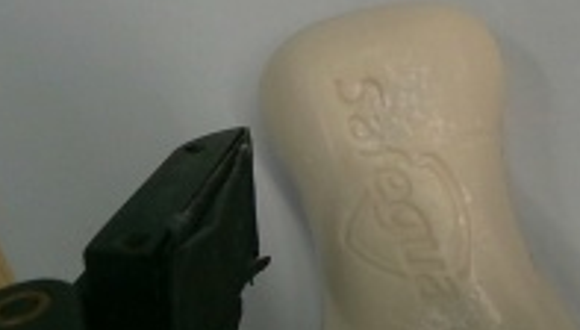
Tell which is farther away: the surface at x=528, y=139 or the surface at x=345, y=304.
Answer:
the surface at x=528, y=139
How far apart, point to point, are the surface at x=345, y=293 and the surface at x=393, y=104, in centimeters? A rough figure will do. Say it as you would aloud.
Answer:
four centimetres
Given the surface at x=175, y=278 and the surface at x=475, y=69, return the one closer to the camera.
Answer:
the surface at x=175, y=278
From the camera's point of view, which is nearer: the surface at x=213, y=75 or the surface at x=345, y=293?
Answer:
the surface at x=345, y=293
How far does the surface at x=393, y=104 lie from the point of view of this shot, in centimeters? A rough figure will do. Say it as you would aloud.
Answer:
twelve centimetres
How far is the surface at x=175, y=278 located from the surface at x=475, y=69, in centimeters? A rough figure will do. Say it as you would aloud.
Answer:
eight centimetres
